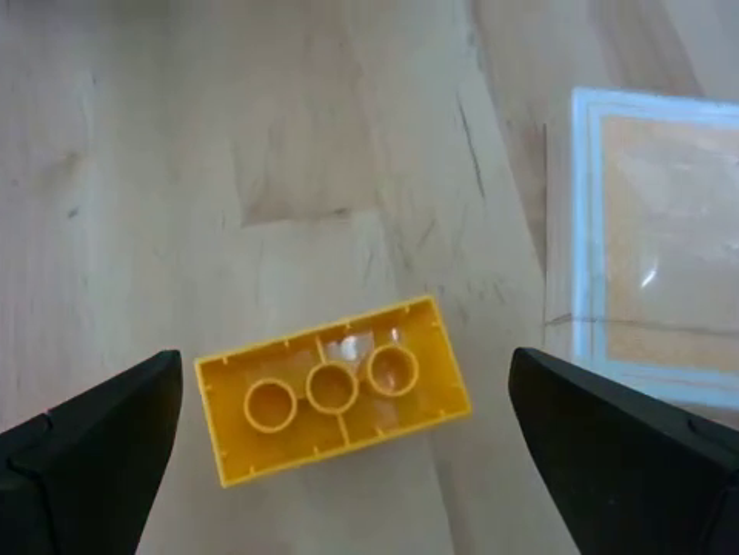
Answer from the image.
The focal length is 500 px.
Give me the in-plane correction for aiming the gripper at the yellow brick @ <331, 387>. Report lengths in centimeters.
0.3 cm left, 1.2 cm down
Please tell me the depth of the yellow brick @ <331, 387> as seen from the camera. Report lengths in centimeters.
approx. 12.6 cm
